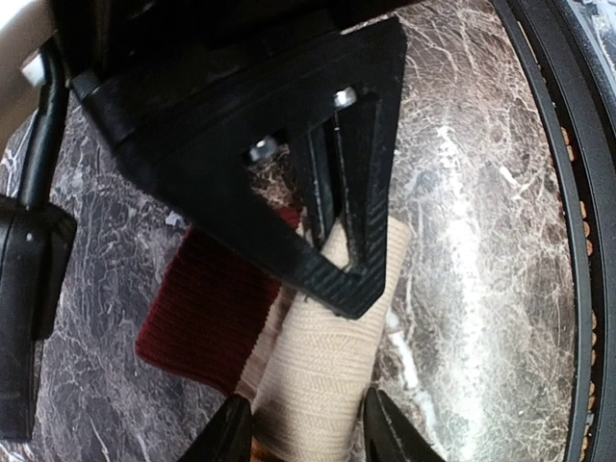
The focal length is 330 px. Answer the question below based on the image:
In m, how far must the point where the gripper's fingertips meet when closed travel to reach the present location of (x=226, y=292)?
0.050

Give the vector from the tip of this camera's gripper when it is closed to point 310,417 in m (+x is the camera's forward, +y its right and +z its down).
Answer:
(-0.004, 0.001, 0.002)

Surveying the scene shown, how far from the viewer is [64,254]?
0.048 m

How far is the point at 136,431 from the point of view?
5.24 inches

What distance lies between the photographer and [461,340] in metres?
0.114

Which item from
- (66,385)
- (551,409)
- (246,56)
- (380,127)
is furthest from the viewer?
(66,385)

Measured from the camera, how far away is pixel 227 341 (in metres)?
0.116

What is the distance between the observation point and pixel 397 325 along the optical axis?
120 mm

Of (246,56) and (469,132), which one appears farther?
(469,132)

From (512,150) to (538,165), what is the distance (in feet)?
0.046

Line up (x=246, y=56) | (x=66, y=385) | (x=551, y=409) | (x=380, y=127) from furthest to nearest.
(x=66, y=385) > (x=551, y=409) > (x=380, y=127) > (x=246, y=56)

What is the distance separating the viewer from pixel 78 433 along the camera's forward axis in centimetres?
13.9

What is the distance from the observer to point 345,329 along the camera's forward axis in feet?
0.309

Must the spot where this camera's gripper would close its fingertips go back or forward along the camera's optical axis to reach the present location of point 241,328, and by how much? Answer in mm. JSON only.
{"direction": "forward", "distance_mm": 27}

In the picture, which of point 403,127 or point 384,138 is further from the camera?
point 403,127

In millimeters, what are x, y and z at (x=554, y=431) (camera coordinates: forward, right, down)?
(98, 114, 89)

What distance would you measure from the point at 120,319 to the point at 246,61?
14.3 centimetres

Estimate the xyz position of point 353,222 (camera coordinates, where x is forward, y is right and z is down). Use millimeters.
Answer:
(86, 14, -3)

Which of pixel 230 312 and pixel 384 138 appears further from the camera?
pixel 230 312

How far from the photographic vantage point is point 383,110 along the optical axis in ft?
0.228

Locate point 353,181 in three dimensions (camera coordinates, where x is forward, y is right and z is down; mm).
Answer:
(80, 13, -13)

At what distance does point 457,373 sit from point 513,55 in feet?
0.497

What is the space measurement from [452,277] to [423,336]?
0.025m

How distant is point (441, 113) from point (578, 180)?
74mm

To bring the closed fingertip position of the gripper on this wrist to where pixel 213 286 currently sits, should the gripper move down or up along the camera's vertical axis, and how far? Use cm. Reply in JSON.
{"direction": "up", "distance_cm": 3.2}

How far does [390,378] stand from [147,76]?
0.124 m

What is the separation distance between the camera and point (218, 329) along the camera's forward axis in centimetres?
11.5
